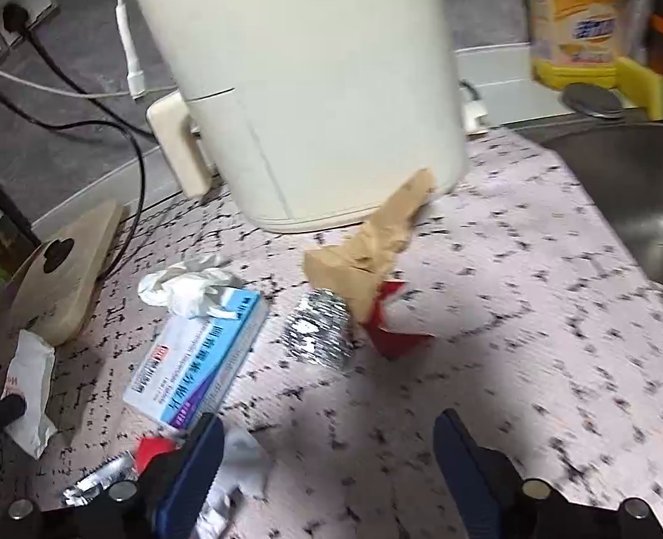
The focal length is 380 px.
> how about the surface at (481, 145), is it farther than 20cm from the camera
yes
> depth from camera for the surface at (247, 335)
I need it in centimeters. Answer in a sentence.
The surface at (247, 335) has a depth from the camera of 23.9cm.
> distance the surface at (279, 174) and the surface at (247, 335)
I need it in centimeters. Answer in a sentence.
The real-world distance between the surface at (279, 174) and the surface at (247, 335) is approximately 11.0cm.
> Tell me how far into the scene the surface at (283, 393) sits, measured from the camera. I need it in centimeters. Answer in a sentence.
The camera sees the surface at (283, 393) at a depth of 21.6cm.
